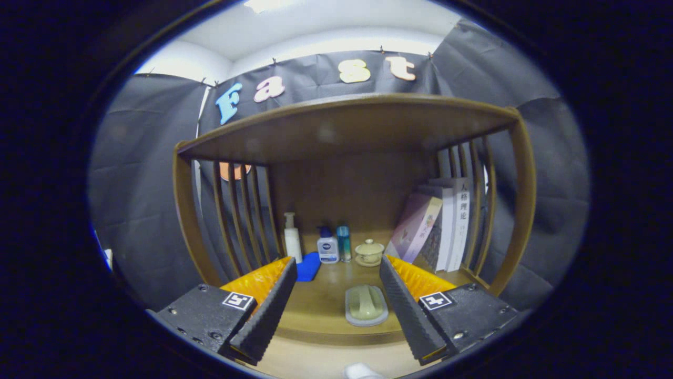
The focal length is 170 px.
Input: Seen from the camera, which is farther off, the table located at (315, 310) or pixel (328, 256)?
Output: It would be pixel (328, 256).
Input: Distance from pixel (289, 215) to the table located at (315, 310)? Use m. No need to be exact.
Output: 0.33 metres or so.
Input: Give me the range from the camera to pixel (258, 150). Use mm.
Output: Maybe 319 millimetres.
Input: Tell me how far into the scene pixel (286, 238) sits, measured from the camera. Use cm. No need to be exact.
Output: Maybe 49 centimetres.
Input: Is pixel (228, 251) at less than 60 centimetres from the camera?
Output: Yes
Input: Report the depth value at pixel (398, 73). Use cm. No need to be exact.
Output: The depth is 79 centimetres.
